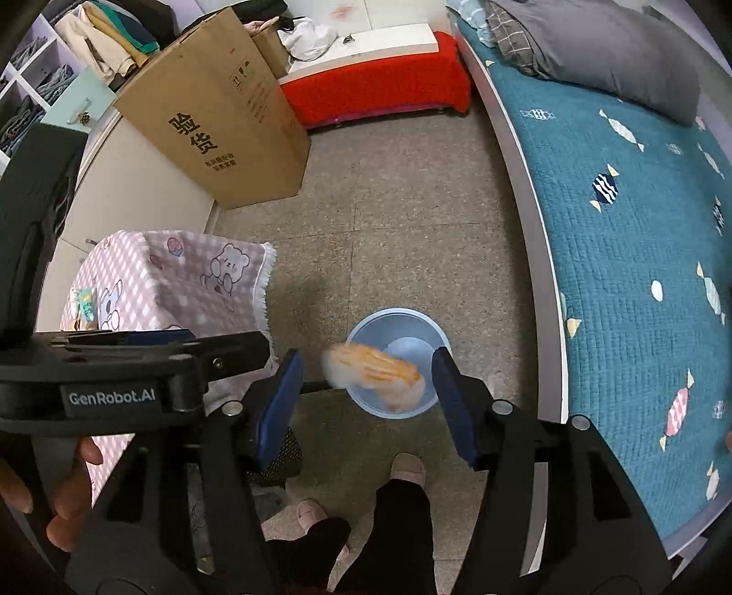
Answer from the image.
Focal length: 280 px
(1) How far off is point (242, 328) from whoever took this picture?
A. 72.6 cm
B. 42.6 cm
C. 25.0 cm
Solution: B
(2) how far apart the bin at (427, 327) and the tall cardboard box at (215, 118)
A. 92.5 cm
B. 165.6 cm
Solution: A
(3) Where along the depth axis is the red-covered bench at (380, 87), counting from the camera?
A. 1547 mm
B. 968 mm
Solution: B
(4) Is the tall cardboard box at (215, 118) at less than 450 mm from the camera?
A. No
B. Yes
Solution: A
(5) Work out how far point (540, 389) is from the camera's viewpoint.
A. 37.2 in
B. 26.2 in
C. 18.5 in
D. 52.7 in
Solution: C
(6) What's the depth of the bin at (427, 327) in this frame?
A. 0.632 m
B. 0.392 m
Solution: A
